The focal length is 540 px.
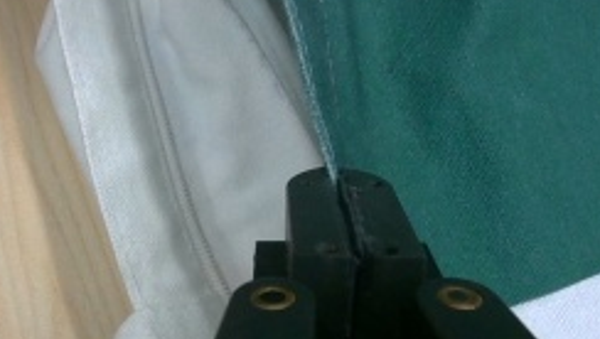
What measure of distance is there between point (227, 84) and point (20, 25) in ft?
0.259

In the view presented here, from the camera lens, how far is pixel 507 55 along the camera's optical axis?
0.137m

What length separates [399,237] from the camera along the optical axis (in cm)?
8.0

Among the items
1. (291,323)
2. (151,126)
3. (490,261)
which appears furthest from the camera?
(151,126)

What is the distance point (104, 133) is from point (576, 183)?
0.392 ft

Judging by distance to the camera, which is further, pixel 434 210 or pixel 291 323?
pixel 434 210

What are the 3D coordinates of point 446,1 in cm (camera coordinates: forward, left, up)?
(14.0, -3.8, 4.4)

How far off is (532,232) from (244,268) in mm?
76

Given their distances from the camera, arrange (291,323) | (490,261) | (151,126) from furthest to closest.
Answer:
(151,126)
(490,261)
(291,323)

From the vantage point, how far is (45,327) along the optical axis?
0.149 meters

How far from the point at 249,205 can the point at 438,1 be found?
7.7 centimetres

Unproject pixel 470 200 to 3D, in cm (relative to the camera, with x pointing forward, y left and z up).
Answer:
(12.6, -4.0, -0.7)

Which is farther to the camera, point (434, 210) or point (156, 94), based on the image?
point (156, 94)

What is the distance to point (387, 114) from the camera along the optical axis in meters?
0.133

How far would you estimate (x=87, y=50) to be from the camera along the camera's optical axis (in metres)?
0.140

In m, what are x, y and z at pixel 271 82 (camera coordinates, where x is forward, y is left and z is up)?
(0.169, 0.009, 0.027)

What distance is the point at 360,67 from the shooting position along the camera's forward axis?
136 millimetres

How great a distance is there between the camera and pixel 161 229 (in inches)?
5.22

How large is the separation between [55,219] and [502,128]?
130 mm

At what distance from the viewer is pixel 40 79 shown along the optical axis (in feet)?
0.579

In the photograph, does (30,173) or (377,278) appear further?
(30,173)

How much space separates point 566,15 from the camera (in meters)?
0.147

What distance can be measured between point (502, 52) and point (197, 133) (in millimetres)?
87
